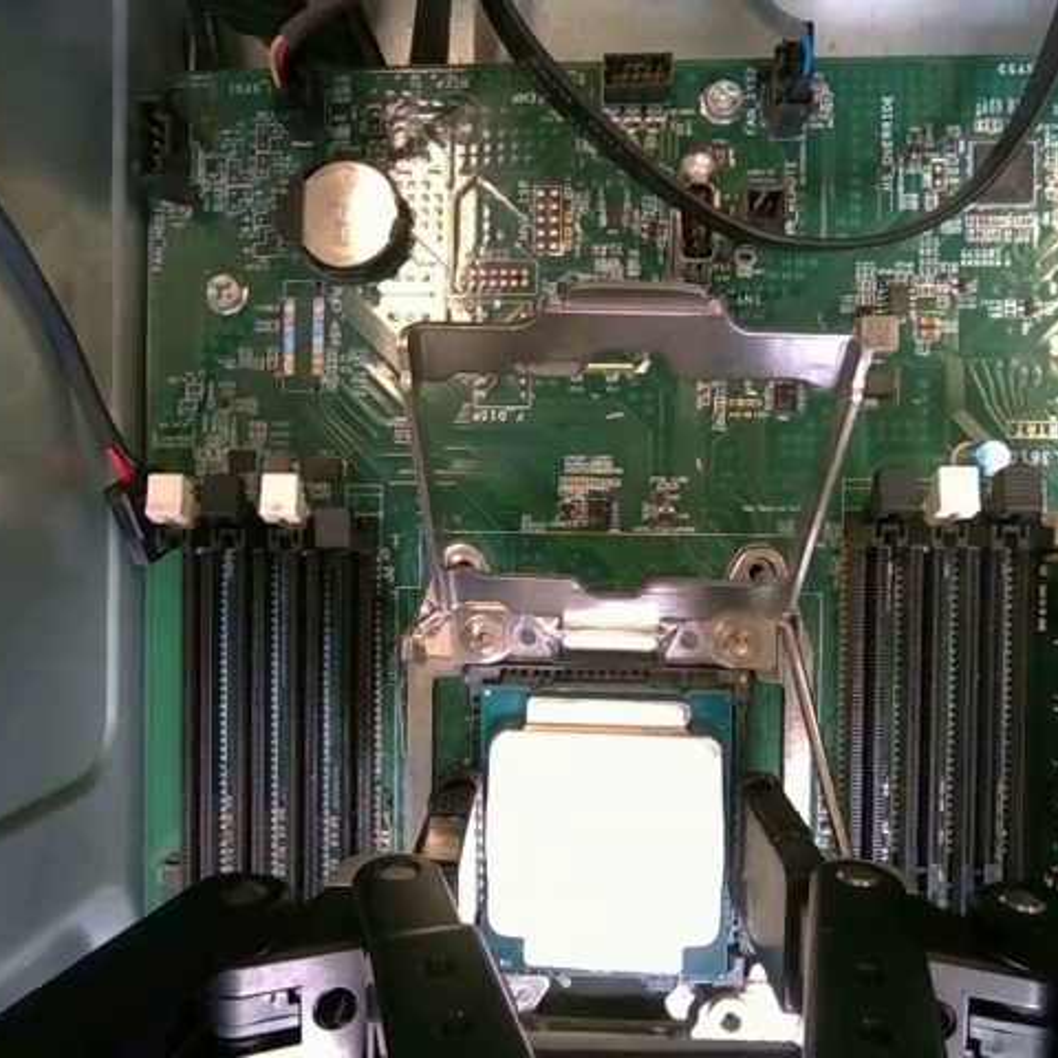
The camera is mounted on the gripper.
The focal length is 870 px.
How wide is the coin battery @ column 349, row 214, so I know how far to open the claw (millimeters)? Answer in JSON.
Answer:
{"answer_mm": 21}
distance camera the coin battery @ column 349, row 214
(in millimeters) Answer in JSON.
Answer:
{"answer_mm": 161}
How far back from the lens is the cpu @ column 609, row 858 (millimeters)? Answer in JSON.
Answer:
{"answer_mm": 156}
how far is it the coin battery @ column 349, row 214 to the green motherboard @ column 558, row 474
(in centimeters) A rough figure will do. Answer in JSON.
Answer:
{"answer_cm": 6}
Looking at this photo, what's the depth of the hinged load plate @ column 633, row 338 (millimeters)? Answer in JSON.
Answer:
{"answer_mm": 113}
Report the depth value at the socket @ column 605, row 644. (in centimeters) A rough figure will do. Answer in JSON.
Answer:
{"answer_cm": 16}
